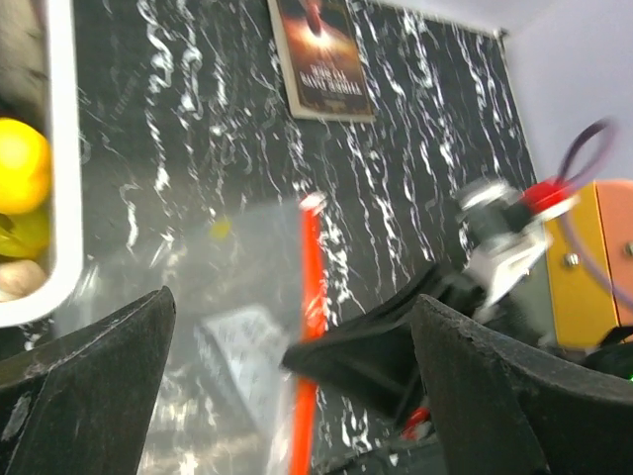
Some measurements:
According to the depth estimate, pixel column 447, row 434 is 11.1 cm from the camera.
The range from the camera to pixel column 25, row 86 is 38.5 cm.
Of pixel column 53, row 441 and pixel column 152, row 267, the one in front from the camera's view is pixel column 53, row 441.
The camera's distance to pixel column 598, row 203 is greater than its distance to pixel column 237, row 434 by 14.3 cm.
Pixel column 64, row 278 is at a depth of 28.3 cm.
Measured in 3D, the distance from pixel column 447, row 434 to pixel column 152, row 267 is 40.3 cm.
